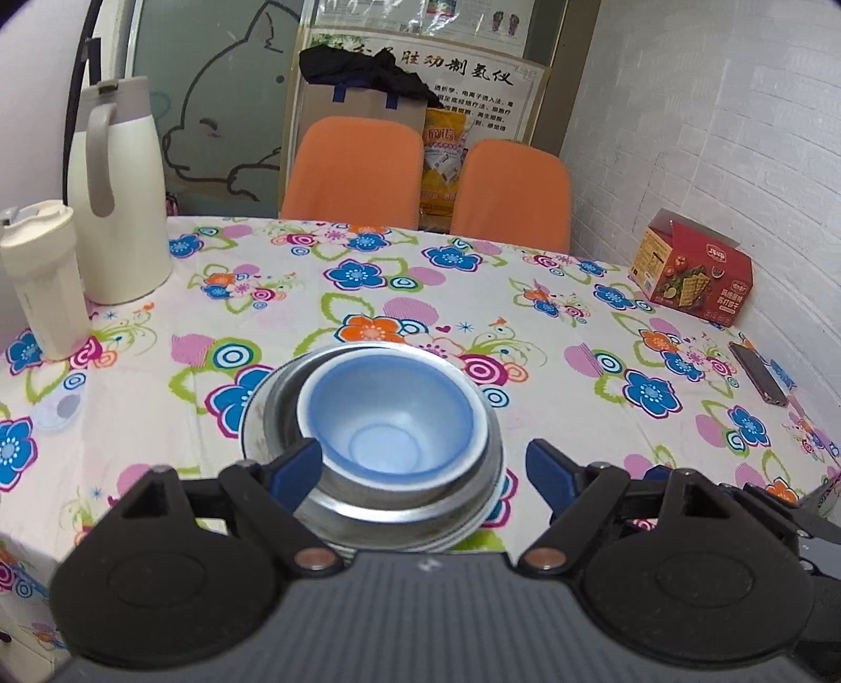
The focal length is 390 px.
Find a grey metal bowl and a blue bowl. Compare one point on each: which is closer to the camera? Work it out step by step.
Grey metal bowl: pixel (351, 515), depth ≈ 17.9 cm
Blue bowl: pixel (395, 418), depth ≈ 27.9 cm
Comparison: 17.9 < 27.9
Answer: grey metal bowl
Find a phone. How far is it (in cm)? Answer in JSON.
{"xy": [749, 359], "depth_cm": 53.6}
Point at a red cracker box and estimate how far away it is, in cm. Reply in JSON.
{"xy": [690, 269], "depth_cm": 58.7}
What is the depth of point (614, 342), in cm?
48.8
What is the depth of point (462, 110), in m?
1.292
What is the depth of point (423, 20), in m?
1.046
